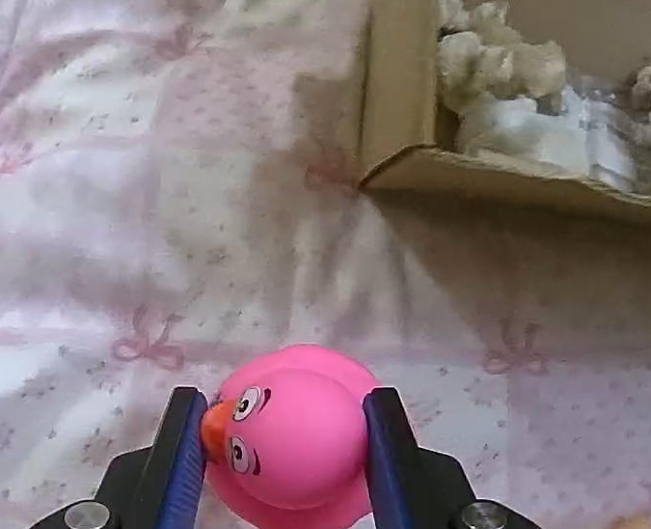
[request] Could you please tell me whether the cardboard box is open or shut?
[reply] The cardboard box is open.
[request] Hey, which is nearer the camera, the pink rubber duck @ (290, 446) or the quilted bed @ (97, 73)?
[reply] the pink rubber duck
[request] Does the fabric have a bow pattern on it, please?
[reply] Yes, the fabric is decorated with pink bows.
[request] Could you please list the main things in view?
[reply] Pink rubber duck, gripper jaws, cardboard box, patterned fabric
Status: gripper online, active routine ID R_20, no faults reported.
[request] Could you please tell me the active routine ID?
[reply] R_20
